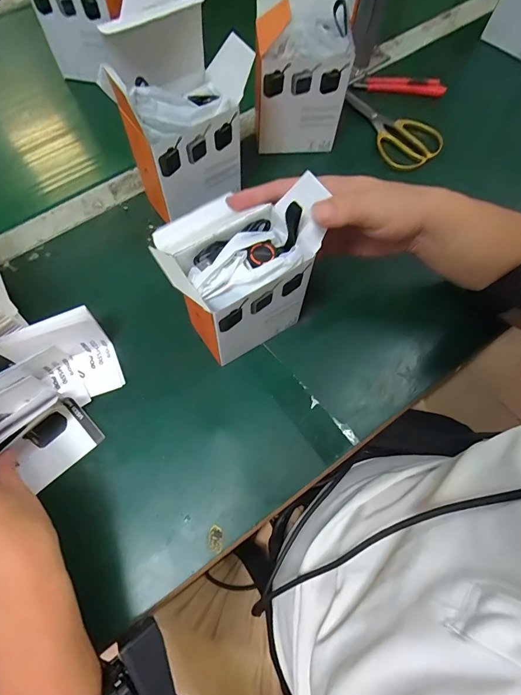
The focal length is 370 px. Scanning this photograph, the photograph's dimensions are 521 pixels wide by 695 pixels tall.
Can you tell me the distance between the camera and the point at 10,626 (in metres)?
0.207

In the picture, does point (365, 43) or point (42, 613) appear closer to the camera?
point (42, 613)

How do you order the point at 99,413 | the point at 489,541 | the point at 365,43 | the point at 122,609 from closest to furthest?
the point at 489,541
the point at 122,609
the point at 99,413
the point at 365,43

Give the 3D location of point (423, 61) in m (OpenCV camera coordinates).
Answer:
(0.259, -0.449, 0.631)

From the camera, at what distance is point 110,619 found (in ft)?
0.896

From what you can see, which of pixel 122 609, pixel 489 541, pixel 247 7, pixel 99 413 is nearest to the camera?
pixel 489 541

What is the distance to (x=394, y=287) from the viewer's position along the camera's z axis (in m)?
0.439

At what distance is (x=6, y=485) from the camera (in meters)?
0.260

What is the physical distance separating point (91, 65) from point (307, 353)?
49.8 centimetres

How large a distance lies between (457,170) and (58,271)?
768 millimetres

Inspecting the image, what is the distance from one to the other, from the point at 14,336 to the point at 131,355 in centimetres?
10.4

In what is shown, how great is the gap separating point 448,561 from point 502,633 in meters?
0.056

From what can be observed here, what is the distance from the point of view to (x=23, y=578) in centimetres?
21.6

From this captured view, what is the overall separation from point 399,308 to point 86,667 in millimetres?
434

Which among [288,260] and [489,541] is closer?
[489,541]

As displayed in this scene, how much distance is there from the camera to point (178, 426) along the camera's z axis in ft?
1.143

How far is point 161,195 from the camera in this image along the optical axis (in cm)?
40.2

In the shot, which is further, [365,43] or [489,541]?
[365,43]

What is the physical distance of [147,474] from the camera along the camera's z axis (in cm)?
33.0

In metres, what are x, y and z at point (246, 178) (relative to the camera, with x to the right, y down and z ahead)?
(-0.021, -0.239, 0.548)

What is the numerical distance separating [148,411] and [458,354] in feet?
1.065

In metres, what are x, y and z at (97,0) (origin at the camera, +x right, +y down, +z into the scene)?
(-0.196, -0.412, 0.475)

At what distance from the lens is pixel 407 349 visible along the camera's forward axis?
1.292ft
